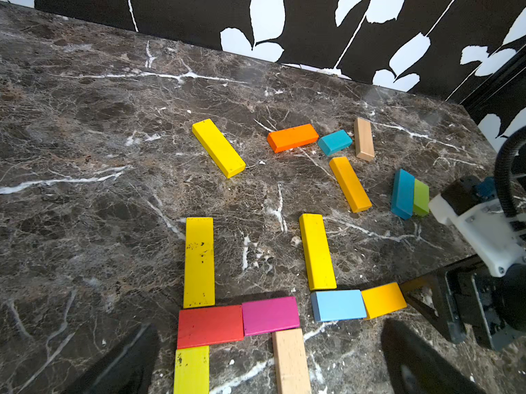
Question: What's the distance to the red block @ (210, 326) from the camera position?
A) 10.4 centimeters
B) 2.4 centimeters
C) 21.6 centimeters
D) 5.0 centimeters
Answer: C)

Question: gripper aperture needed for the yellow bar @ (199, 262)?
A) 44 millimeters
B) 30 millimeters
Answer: B)

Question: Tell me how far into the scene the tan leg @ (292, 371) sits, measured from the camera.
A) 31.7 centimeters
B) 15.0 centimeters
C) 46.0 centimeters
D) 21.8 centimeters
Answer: D)

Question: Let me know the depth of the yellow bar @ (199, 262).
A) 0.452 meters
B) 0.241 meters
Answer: B)

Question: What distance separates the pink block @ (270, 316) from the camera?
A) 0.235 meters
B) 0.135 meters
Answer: A)

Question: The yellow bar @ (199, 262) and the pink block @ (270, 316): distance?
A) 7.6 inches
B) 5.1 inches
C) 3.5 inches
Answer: C)

